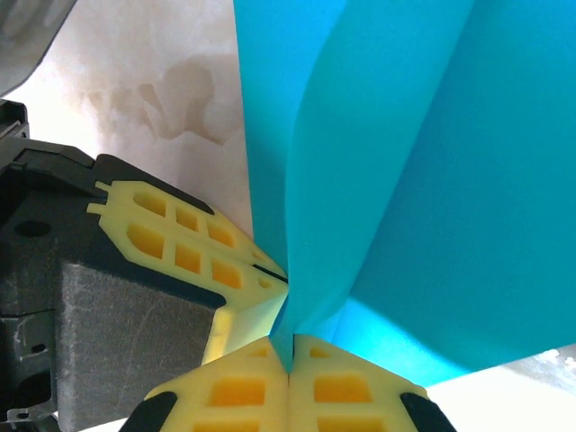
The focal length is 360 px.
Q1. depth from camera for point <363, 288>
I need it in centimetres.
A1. Approximately 10.5 centimetres.

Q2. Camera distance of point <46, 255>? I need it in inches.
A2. It's 2.8 inches away.

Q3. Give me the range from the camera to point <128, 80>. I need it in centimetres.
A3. 14.0 centimetres.

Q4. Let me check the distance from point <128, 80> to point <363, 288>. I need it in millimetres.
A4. Estimated: 120 millimetres.

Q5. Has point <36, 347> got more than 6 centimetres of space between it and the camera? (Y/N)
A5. Y

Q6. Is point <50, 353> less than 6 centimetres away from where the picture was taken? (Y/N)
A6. N

